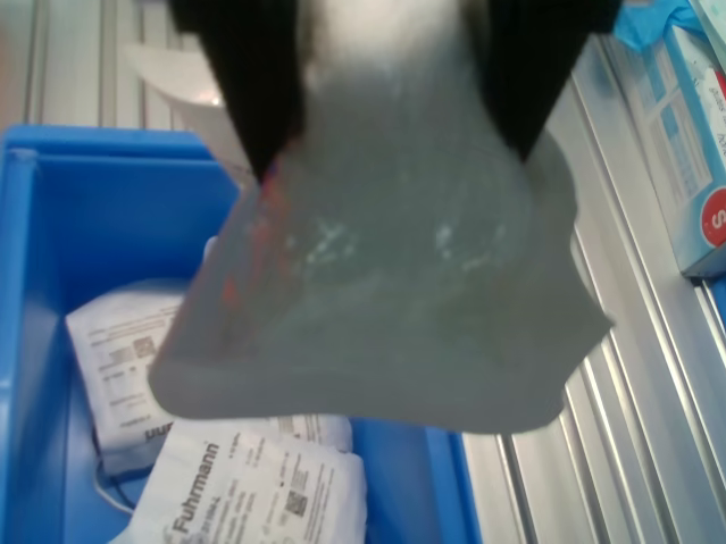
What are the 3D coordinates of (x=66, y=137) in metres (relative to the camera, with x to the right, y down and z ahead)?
(-0.104, -0.047, 0.245)

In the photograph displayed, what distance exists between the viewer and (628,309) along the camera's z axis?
1.399ft

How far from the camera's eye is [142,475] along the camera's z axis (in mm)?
314

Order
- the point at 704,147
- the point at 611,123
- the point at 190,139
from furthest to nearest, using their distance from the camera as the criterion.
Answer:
1. the point at 611,123
2. the point at 704,147
3. the point at 190,139

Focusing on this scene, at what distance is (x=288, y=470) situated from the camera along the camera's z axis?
0.907 ft

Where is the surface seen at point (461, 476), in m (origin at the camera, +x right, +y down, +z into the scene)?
(0.032, 0.067, 0.228)

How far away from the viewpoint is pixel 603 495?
367 mm

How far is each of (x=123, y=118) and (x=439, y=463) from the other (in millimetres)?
285

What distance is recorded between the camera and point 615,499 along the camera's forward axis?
368mm

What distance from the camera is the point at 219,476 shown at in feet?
0.859

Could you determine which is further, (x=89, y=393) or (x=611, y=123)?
(x=611, y=123)

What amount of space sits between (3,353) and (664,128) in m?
0.430

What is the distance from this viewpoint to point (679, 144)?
0.461 metres

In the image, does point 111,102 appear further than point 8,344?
Yes

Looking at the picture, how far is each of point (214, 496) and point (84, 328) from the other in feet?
0.354

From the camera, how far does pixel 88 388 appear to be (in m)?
0.307

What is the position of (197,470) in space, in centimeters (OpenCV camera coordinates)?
(-6.2, 7.4, 26.0)

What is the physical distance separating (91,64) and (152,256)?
174mm

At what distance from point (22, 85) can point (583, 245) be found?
0.350 m

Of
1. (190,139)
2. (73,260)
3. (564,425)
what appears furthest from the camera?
(564,425)

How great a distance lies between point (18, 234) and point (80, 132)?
0.138 ft

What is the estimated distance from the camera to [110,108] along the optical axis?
16.04 inches

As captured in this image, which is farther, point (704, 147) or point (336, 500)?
point (704, 147)
